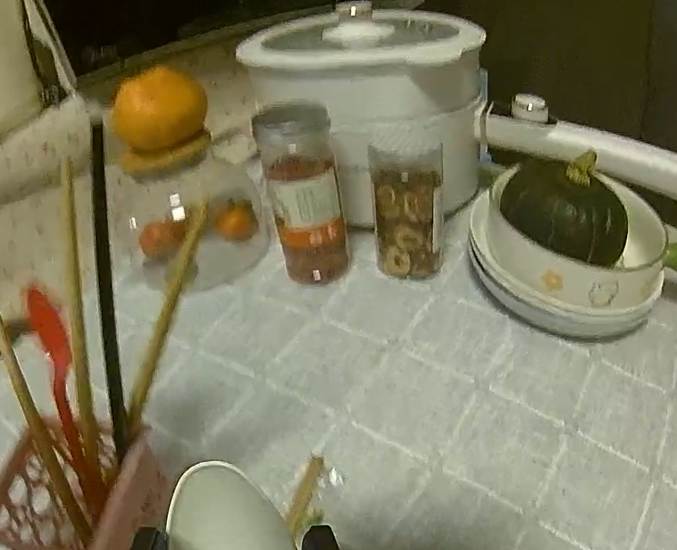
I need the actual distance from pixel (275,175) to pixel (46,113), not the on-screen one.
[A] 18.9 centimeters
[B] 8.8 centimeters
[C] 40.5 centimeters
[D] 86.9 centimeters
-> [C]
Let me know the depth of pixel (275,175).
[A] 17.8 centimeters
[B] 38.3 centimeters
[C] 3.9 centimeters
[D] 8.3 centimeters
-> [B]
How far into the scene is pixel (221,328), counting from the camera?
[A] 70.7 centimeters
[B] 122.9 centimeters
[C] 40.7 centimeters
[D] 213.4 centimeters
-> [C]
